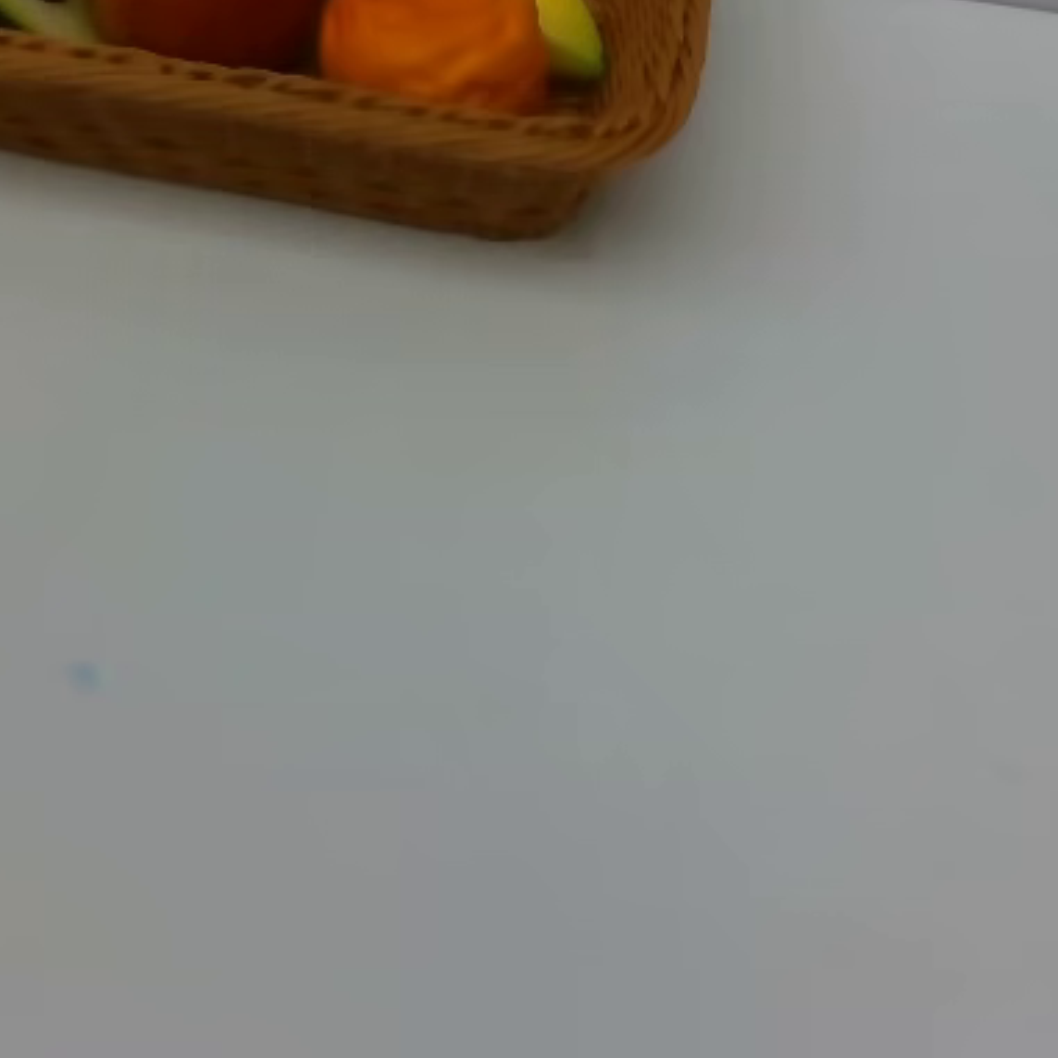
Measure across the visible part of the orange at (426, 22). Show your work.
True size ≈ 6.9 cm
Edge pixels: (328, 7), (542, 40)
Size in the image = √((542 - 328)² + (40 - 7)²) = 217 px
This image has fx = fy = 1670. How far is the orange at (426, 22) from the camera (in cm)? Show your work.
Depth = focal length × true size / size in the image = 1670 × 6.9 / 217 = 53.1 cm
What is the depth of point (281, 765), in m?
0.423
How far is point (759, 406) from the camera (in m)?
0.517
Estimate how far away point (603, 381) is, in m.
0.520
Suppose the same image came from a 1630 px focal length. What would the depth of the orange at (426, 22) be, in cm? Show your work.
Depth = focal length × true size / size in the image = 1630 × 6.9 / 217 = 51.8 cm
